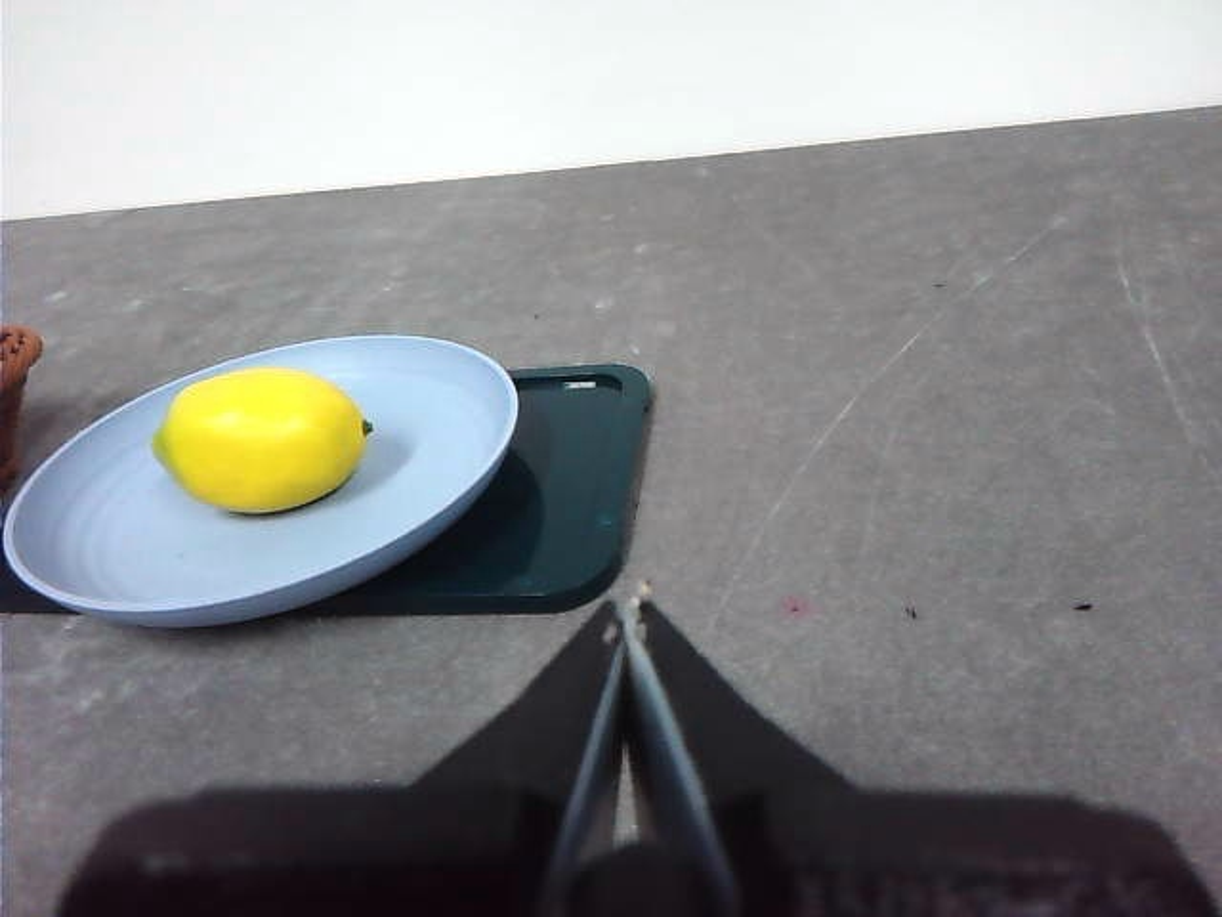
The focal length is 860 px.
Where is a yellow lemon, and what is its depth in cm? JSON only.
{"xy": [258, 442], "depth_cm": 32.4}
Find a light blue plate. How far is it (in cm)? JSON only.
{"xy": [115, 543], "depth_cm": 34.2}
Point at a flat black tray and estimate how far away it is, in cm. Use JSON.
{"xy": [556, 507], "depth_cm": 34.2}
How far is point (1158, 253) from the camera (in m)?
0.470
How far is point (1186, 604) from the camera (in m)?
0.269
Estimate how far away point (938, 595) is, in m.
0.285
